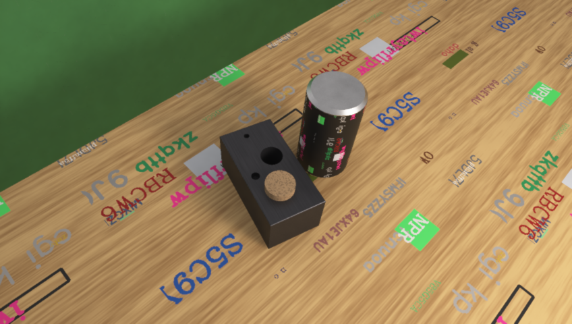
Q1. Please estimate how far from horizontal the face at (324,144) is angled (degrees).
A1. 90 degrees

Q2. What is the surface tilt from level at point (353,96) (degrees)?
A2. 0 degrees

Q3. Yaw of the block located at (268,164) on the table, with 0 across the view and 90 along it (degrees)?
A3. 61 degrees

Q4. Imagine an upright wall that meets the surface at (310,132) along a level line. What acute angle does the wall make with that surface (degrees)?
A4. 0 degrees

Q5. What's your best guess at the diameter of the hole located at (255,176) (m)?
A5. 0.010 meters

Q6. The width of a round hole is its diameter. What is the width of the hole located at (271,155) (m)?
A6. 0.025 meters

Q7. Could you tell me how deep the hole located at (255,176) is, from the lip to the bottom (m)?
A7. 0.007 meters

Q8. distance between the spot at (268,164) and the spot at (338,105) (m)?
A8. 0.122 meters

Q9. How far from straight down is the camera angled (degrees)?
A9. 36 degrees

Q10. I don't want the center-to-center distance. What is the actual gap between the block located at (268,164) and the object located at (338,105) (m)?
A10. 0.020 meters

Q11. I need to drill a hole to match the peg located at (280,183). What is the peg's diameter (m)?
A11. 0.033 meters

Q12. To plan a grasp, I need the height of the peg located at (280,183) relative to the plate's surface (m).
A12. 0.009 meters

